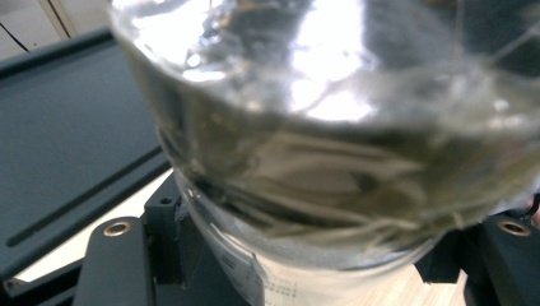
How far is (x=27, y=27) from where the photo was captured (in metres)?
1.18

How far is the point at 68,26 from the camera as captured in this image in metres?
1.27

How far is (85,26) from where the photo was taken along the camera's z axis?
1318mm
